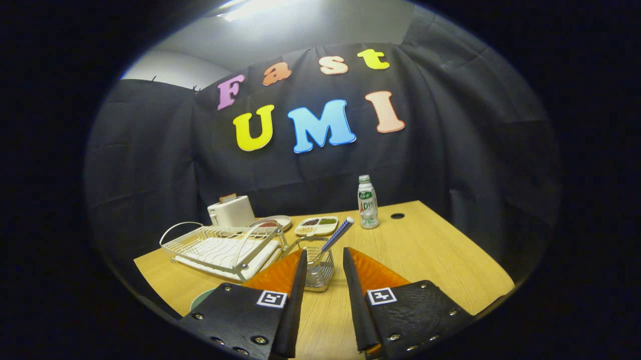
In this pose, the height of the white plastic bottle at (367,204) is seventeen centimetres.
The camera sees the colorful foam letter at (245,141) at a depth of eighty-nine centimetres.
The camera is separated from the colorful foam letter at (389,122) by seventy-five centimetres.
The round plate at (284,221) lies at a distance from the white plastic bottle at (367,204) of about forty centimetres.
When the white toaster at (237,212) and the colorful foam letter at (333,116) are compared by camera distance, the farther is the colorful foam letter.
